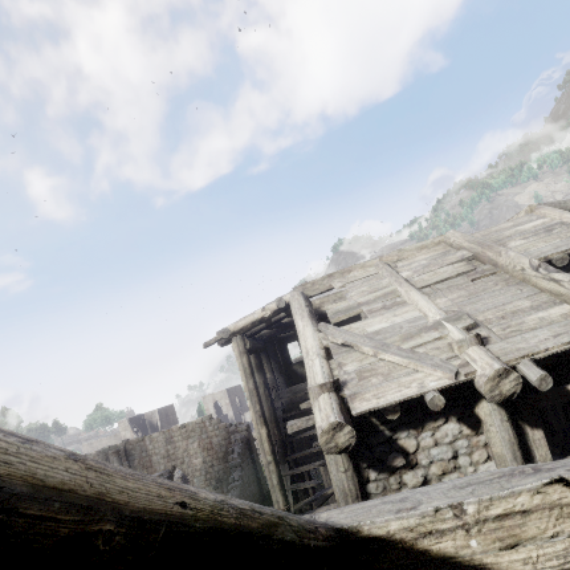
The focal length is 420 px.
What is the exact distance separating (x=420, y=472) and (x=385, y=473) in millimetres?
576

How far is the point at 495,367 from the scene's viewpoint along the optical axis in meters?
6.15

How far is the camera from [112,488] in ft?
4.08

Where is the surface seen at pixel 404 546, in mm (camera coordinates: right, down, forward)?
(892, 1949, 3011)

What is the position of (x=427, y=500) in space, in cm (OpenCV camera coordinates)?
(109, 164, 312)

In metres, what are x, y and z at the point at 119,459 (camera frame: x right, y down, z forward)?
(-12.61, 13.35, 31.17)

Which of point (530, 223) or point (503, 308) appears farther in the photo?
point (530, 223)

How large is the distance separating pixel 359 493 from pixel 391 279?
5646 millimetres

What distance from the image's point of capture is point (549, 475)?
2867 mm

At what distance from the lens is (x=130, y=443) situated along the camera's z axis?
3165 cm

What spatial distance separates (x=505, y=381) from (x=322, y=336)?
12.9ft

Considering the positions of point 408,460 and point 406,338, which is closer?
point 408,460

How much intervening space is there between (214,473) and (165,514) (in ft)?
107

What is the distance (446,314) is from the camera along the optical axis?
8.30 m

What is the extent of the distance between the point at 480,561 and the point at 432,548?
320 millimetres

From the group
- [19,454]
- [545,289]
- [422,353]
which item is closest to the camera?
[19,454]

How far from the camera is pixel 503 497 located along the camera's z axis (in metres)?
2.86

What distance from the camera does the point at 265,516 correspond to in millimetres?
2129

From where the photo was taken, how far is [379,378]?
7.13m

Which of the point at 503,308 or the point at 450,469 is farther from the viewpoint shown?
the point at 503,308

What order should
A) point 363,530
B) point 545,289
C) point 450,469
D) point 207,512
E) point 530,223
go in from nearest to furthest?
point 207,512, point 363,530, point 450,469, point 545,289, point 530,223

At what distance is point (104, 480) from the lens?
1.23 meters

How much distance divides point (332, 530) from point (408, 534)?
57cm
